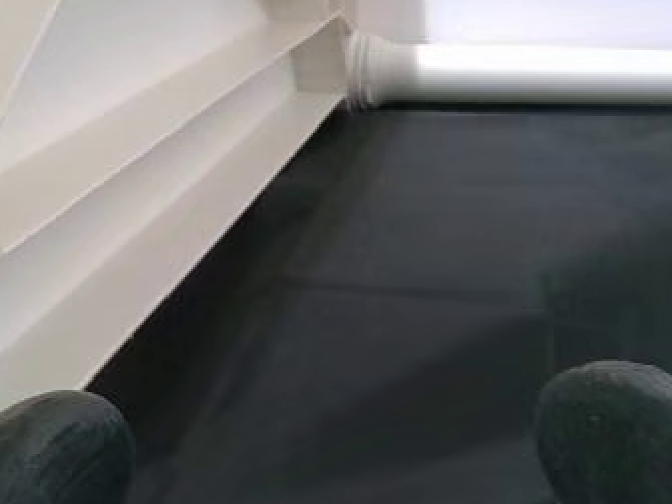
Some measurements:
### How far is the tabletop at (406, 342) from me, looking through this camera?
It's roughly 28.8cm from the lens.

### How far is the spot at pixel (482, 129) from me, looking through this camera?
It's roughly 52.9cm from the lens.

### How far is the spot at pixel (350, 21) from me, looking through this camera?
It's roughly 56.4cm from the lens.

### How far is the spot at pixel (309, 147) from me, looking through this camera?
It's roughly 51.6cm from the lens.

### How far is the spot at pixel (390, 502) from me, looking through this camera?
It's roughly 20.4cm from the lens.

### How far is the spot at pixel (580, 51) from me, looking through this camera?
It's roughly 54.4cm from the lens.

